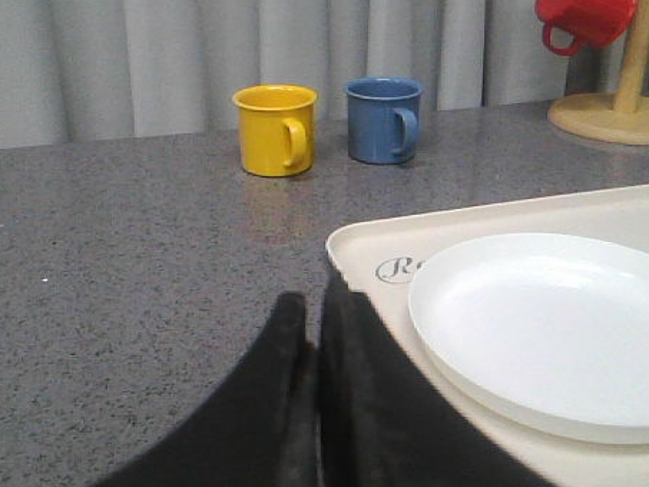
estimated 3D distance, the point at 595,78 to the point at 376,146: 39 centimeters
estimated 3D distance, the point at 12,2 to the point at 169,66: 16 centimeters
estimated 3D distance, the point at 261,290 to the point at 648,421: 24 centimeters
